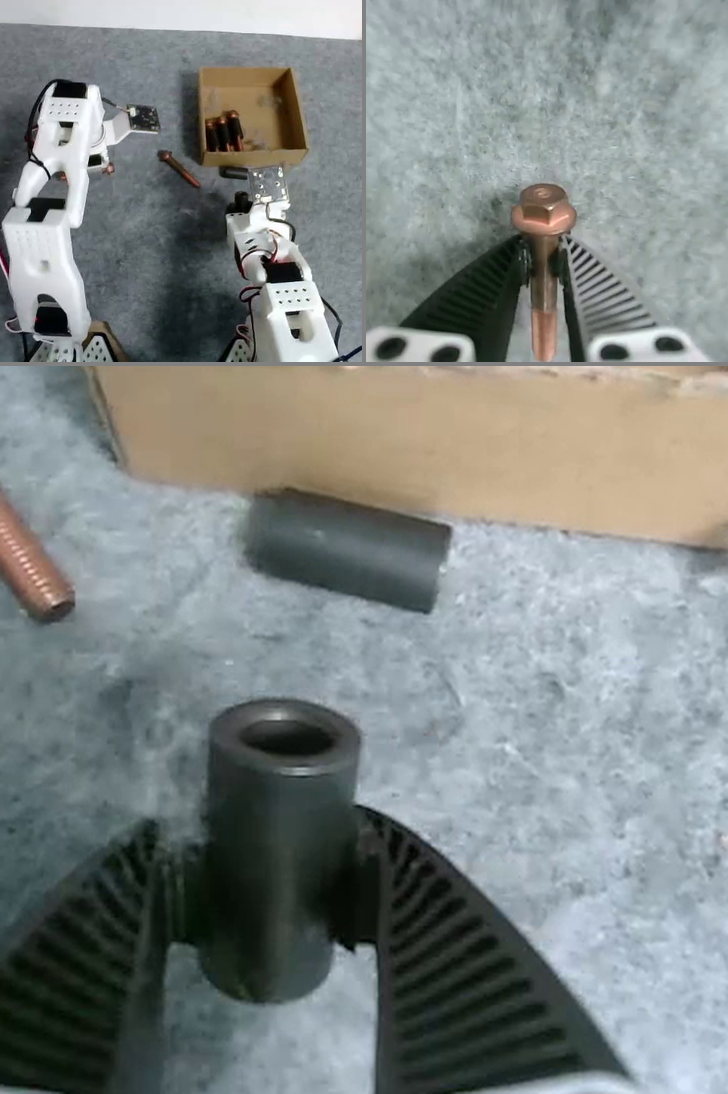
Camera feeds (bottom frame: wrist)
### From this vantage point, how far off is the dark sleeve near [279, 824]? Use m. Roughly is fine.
~0.10 meters.

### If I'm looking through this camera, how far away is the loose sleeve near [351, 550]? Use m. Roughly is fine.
~0.17 meters.

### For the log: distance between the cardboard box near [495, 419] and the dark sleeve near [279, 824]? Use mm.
~85 millimeters.

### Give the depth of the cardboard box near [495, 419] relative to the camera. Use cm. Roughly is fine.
~15 centimeters.

